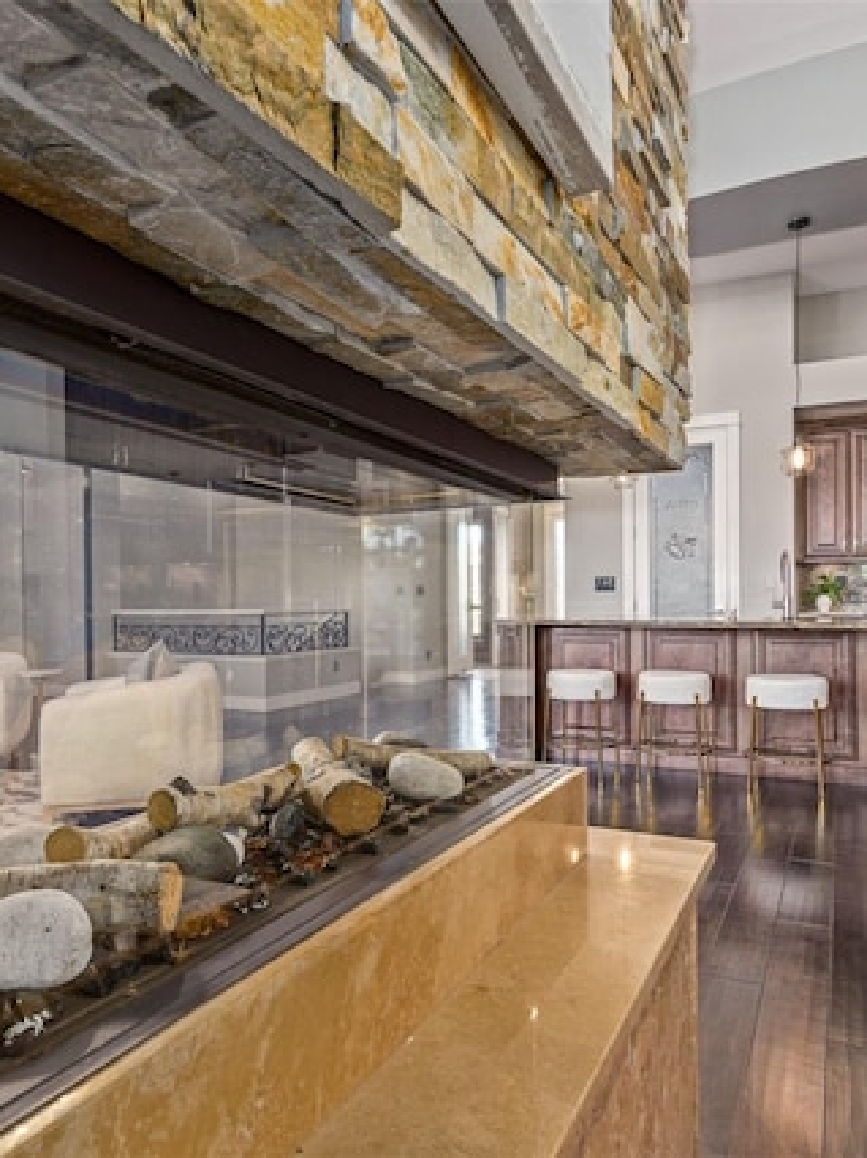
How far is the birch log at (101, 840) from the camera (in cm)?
84.2
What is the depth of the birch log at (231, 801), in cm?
104.8
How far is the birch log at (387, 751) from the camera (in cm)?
143.4
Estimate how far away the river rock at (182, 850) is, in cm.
94.0
